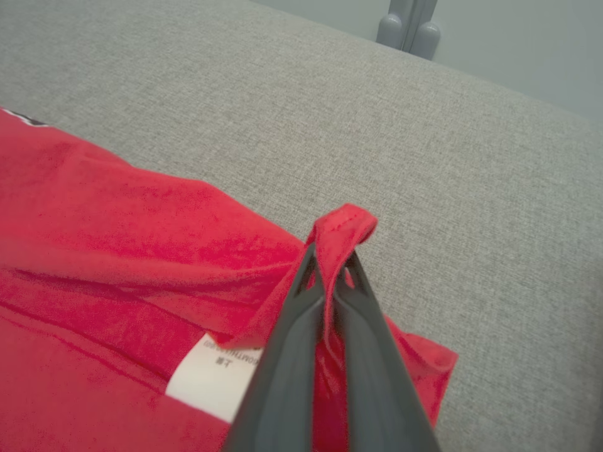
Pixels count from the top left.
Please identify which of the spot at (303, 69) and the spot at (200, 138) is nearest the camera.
The spot at (200, 138)
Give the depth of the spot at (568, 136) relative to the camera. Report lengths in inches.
About 8.0in
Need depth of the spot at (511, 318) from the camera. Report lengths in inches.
About 5.2in
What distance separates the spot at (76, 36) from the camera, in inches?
About 9.0in
